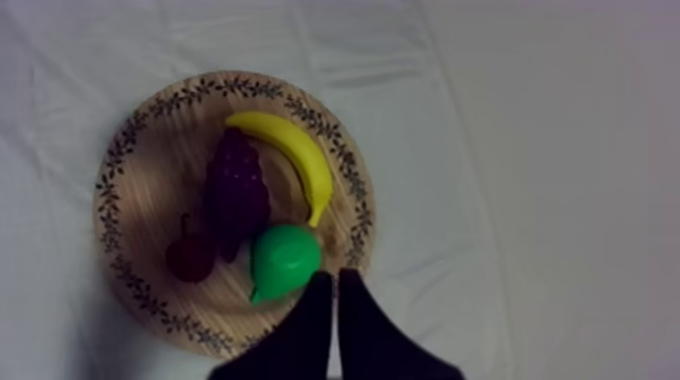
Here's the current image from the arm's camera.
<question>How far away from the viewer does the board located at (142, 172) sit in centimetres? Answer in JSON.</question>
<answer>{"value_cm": 35.0}</answer>
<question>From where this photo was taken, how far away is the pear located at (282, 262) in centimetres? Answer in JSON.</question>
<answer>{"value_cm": 35.6}</answer>
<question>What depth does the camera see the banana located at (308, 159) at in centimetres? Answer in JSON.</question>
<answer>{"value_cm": 39.5}</answer>
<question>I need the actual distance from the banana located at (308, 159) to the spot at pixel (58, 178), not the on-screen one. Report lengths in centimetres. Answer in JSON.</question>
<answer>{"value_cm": 26.2}</answer>
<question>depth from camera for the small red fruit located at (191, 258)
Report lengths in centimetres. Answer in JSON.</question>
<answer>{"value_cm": 32.9}</answer>
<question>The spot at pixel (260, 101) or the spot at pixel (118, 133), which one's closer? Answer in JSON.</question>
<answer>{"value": "spot at pixel (118, 133)"}</answer>
